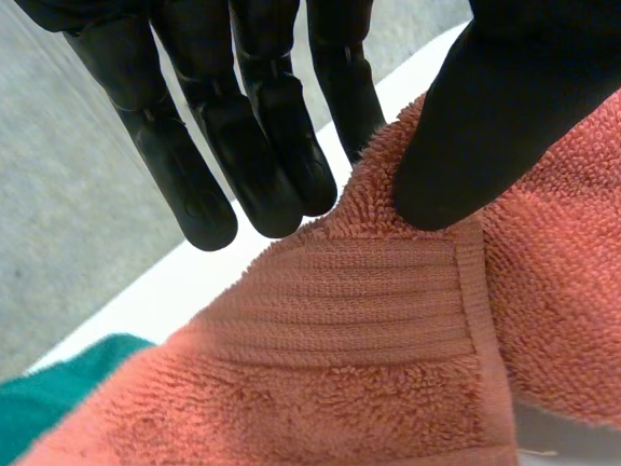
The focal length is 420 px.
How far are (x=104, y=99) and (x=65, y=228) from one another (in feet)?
0.58

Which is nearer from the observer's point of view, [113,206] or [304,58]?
[113,206]

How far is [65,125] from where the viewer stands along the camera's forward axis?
548 mm

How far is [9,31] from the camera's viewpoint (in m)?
0.51

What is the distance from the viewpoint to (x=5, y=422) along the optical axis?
0.915 feet

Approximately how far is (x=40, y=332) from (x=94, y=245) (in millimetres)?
127

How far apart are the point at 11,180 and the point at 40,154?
4.5cm

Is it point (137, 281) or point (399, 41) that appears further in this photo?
point (399, 41)

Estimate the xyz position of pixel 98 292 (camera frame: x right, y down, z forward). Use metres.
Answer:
(-0.287, 0.081, 0.580)

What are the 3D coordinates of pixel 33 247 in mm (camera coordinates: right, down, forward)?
(-347, 18, 538)

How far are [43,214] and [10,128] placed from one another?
10.7cm

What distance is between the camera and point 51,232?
1.793 feet

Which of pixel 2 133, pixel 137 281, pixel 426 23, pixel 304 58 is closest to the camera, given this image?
pixel 2 133

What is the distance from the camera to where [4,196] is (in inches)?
20.45

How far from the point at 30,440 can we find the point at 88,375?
0.06 m

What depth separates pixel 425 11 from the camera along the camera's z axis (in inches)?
33.71

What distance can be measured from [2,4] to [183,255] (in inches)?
14.16

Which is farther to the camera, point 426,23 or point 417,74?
point 426,23

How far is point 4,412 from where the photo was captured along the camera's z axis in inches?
11.33

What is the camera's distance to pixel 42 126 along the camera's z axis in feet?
1.75

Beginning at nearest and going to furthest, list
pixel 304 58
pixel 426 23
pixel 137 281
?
1. pixel 137 281
2. pixel 304 58
3. pixel 426 23

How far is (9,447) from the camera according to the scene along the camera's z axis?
0.853 feet

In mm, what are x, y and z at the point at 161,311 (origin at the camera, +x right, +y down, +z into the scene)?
(-151, 80, 433)
